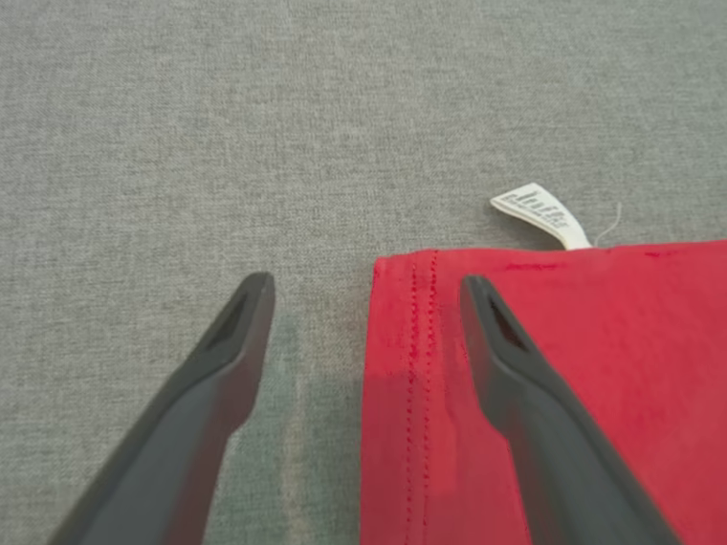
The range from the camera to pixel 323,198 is 157 mm.
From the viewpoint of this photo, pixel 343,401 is 139 mm away.
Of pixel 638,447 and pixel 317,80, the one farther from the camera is pixel 317,80.
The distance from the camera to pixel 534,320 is 152 mm.
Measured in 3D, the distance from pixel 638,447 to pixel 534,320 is 48 mm.
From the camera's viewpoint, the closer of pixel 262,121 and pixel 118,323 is pixel 118,323.
